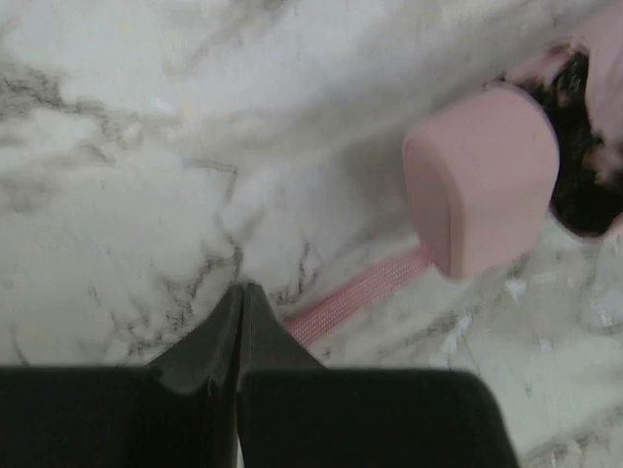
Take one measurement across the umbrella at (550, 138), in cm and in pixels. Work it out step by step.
Physical span ~ 4.6 cm
Edge pixels: (529, 57), (577, 235)
Span in the image = sqrt((577 - 529)**2 + (235 - 57)**2) = 184 px
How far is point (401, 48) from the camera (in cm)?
13.0
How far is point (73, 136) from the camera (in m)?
0.14
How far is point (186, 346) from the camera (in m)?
0.09
